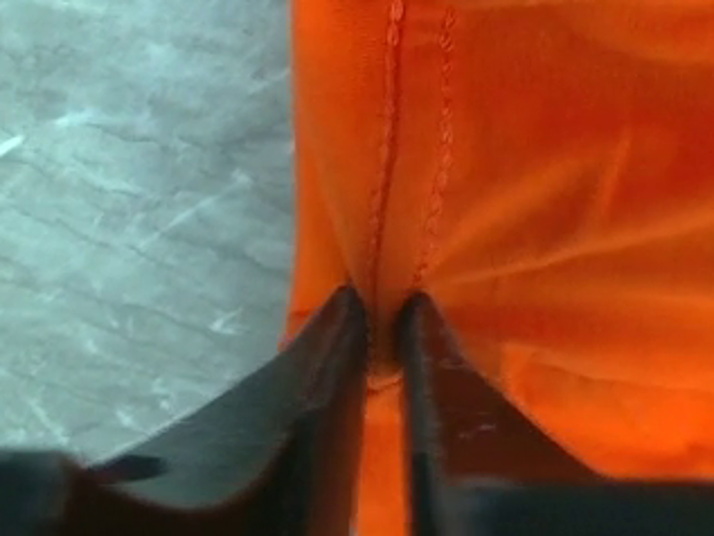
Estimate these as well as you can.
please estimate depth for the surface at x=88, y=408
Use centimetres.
18.2

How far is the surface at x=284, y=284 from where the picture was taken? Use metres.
0.159

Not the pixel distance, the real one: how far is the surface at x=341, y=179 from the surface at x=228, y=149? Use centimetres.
2.0

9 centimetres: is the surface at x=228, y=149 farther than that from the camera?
yes

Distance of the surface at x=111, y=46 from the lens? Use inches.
5.1

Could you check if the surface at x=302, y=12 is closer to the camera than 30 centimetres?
yes

